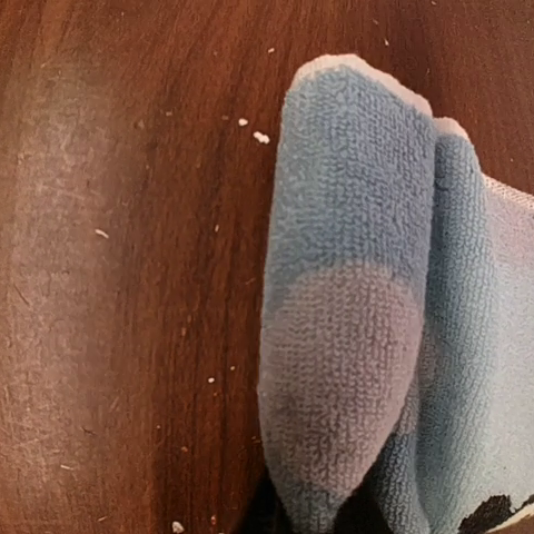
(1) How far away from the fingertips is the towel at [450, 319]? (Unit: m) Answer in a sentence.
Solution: Right now, the towel at [450, 319] is 0.054 m from the gripper tips.
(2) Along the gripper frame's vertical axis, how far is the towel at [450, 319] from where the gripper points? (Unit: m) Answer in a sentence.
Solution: The gripper's vertical error to the towel at [450, 319], expressed in its own frame, is 0.036 m up.
